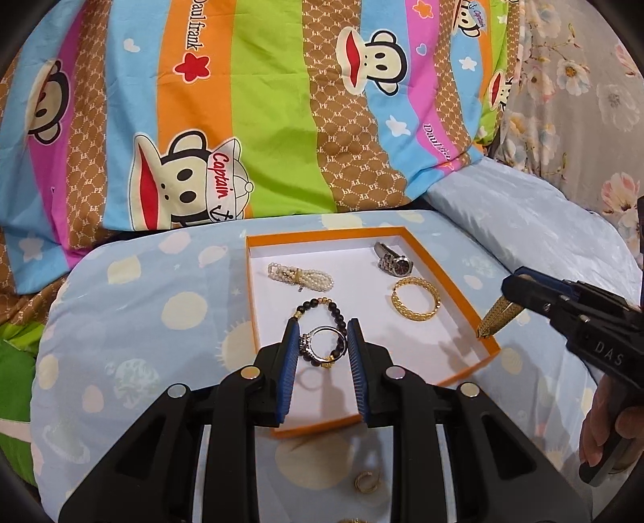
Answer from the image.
Query: Is the surface at (451, 318) less than 40 centimetres out from the lens? Return a boolean.
Result: true
Query: How far away from the viewer does the surface at (479, 438) sit? Roughly is fine. Don't use digits.
Result: four centimetres
Query: Compute the norm of the vector from the surface at (451, 318) to the surface at (170, 325). Roughly is fine. Don't use digits.
Result: twenty-nine centimetres
Query: does the camera sit more than 10 centimetres from the surface at (396, 241)
Return a boolean.
Result: true
Query: For my depth test, please say which of the surface at (217, 401) and the surface at (170, 325) is the farther object.
Result: the surface at (170, 325)
Query: the depth at the surface at (130, 254)? Roughly is fine. Don't use digits.
Result: twenty-six centimetres
